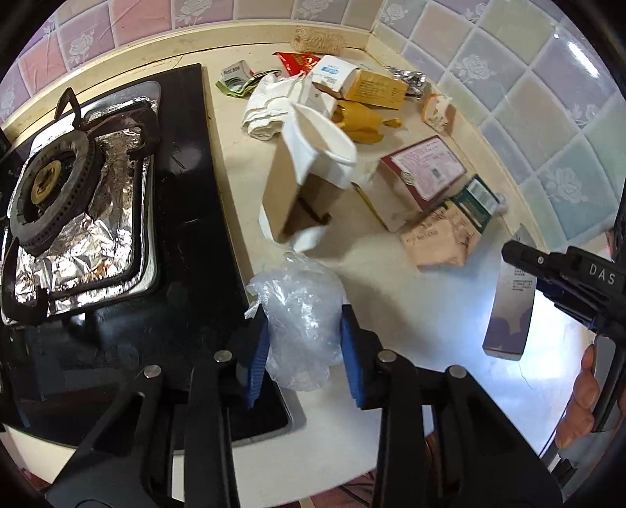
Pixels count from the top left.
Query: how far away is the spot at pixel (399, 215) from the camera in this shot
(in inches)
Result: 7.5 in
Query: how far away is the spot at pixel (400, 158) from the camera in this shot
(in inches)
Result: 7.5 in
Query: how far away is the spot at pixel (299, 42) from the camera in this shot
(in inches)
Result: 10.8 in
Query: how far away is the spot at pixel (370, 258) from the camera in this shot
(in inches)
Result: 7.3 in
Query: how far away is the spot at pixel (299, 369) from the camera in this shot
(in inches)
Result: 4.4 in
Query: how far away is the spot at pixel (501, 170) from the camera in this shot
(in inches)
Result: 9.1 in
